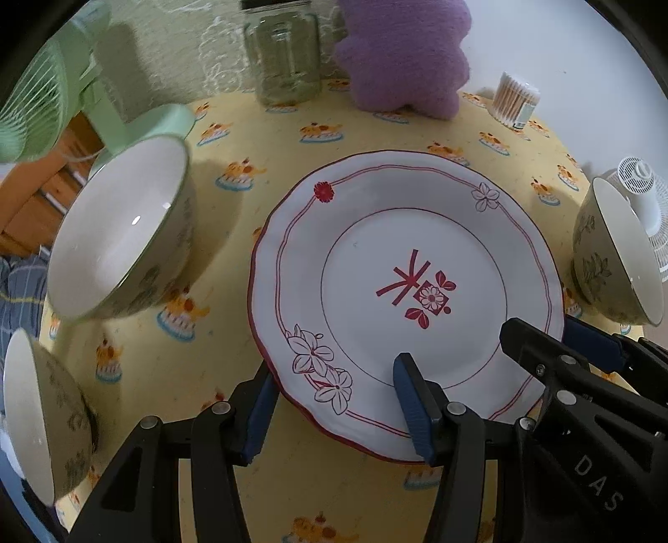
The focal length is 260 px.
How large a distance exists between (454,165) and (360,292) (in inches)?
4.29

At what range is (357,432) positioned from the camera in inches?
3.57

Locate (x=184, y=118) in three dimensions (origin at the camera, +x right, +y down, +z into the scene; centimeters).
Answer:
(-18.0, -20.4, 21.2)

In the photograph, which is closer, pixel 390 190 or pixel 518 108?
pixel 390 190

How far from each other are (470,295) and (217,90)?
1.282ft

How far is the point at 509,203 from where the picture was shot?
13.4cm

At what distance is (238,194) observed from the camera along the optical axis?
0.175 m

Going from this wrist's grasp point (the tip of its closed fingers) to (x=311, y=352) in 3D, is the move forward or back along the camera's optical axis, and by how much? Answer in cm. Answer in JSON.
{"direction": "back", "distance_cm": 2.0}

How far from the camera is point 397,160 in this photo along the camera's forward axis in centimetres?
14.7

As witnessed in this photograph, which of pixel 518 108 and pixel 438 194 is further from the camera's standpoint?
pixel 518 108

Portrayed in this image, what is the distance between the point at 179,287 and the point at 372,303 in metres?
0.126

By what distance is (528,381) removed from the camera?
0.319 feet

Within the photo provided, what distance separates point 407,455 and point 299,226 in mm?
121

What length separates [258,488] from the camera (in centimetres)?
10.8

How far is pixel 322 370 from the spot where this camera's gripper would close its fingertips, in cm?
2.4

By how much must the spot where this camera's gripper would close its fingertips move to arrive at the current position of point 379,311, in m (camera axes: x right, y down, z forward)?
(0.023, -0.024, 0.005)

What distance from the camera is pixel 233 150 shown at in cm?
19.5

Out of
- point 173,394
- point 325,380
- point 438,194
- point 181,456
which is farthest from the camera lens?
point 438,194

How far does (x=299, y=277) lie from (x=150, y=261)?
0.239ft

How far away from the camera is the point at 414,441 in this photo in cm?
7.8

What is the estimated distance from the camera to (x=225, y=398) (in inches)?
4.96

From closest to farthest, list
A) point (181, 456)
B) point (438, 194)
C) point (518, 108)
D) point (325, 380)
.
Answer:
point (181, 456)
point (325, 380)
point (438, 194)
point (518, 108)

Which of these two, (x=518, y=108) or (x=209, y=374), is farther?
(x=518, y=108)

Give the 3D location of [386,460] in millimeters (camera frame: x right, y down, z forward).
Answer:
(20, 67, 85)

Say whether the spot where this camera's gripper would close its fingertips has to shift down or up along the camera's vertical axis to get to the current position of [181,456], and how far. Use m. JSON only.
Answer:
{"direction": "down", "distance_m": 0.021}

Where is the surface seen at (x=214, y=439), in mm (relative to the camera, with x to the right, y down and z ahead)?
(-35, 43, 60)

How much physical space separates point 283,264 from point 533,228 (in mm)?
155
